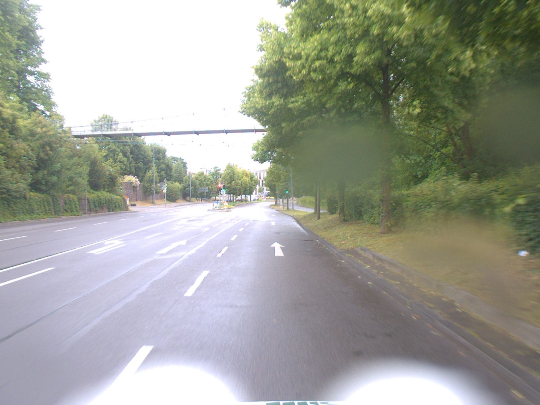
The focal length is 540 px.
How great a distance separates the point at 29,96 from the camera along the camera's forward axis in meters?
48.9

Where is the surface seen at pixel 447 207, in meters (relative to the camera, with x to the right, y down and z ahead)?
(4.22, 0.11, 12.86)

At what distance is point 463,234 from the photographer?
1215 cm

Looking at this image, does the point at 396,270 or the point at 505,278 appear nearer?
the point at 505,278

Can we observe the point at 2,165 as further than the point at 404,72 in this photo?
Yes

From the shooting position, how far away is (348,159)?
23205 millimetres

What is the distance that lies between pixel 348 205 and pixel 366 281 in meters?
17.4

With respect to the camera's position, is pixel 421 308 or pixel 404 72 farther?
pixel 404 72

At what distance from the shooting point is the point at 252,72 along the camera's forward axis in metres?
16.4

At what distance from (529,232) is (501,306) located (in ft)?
10.3

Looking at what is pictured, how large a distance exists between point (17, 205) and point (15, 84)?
61.2 ft

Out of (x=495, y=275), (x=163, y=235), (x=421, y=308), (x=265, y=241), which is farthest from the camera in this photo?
(x=163, y=235)

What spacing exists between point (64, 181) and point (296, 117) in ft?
59.4

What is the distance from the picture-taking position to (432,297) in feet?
25.8

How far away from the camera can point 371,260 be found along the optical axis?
12.8 metres

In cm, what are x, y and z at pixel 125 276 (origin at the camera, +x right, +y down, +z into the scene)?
(-293, 142, 1108)

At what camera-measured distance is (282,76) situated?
1615 cm

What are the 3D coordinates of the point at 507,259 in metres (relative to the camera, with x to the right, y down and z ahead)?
(3.98, 0.92, 9.07)

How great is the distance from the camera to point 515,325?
5655 millimetres

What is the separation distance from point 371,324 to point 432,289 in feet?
6.37

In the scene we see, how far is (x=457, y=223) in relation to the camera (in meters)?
12.3

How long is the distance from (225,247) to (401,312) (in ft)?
34.8

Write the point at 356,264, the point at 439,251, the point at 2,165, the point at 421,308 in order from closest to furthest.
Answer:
the point at 421,308 → the point at 439,251 → the point at 356,264 → the point at 2,165
